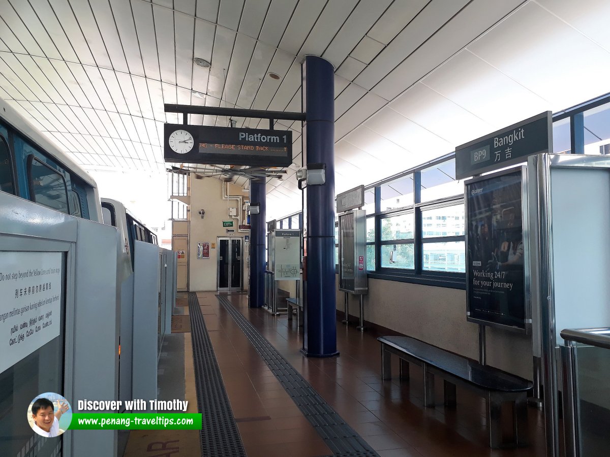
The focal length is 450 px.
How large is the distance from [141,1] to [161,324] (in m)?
4.00

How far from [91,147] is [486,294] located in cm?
1372

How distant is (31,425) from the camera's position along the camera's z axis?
1.00 m

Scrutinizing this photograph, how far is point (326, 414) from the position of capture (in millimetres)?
3695

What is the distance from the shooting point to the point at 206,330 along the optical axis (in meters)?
7.81

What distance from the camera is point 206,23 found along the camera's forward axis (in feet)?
19.1

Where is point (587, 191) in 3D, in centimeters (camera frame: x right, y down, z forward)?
(171, -23, 274)

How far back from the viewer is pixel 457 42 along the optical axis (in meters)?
4.66

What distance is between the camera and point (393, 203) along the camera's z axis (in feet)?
24.8

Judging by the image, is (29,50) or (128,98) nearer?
(29,50)

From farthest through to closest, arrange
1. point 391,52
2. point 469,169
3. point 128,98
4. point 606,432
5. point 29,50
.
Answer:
point 128,98 > point 29,50 > point 391,52 > point 469,169 > point 606,432

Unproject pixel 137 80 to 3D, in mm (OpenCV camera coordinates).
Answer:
(-3059, -2697, 8250)

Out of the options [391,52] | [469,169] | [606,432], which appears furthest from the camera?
[391,52]

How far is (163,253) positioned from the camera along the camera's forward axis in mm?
5398

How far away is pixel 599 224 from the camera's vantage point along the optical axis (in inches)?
110

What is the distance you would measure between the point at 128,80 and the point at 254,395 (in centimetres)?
656

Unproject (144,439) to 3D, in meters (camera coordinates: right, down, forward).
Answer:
(-1.01, 1.33, 2.83)

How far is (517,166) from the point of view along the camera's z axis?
154 inches

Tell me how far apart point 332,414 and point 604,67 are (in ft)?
12.5

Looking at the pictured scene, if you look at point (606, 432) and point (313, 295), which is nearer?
point (606, 432)

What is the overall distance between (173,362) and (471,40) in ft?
14.9

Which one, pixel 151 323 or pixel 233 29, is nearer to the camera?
pixel 151 323

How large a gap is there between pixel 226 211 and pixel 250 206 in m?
6.04
